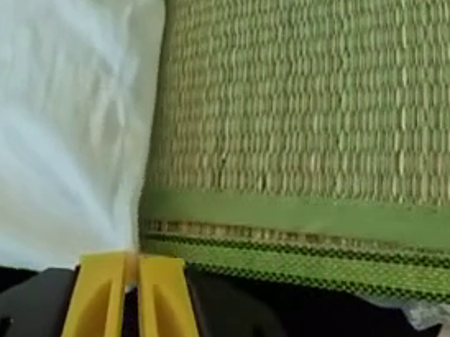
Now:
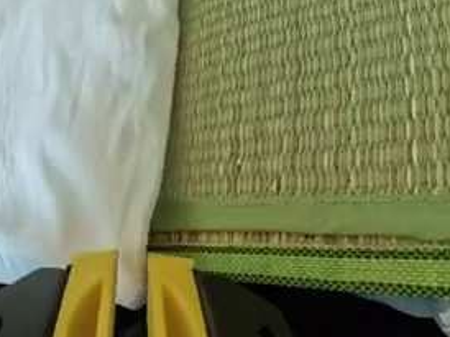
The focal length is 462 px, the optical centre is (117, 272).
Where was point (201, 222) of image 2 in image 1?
[182, 213]
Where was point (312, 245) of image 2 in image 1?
[295, 243]
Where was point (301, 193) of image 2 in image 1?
[286, 192]
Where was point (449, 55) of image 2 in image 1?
[441, 71]
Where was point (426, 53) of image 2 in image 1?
[419, 66]
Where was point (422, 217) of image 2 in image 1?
[405, 225]
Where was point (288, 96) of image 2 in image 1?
[277, 94]
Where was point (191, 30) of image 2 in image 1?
[178, 17]
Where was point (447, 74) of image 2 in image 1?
[438, 90]
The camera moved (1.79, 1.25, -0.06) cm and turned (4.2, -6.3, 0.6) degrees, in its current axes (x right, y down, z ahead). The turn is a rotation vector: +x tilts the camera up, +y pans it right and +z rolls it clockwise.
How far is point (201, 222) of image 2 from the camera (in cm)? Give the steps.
Same point in image 1: (182, 213)
Lens distortion: small
Corrected for the turn = (182, 213) rotated by (-4.2, 6.3, -0.6) degrees = (234, 245)
Parallax in x = 234 - 201 = 33 px
Pixels from centre = 234 - 117 = 117 px
Depth = (focal length * move right - pixels from centre * move ahead) / parallax = (462 * 1.79 - 117 * (-0.06)) / 33 = (826.98 - (-7.02)) / 33 = 834 / 33 = 25.3 cm
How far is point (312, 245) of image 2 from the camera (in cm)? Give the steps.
Same point in image 1: (295, 243)
Lens distortion: too large to triangulate
Estimated depth ≈ 19.8 cm
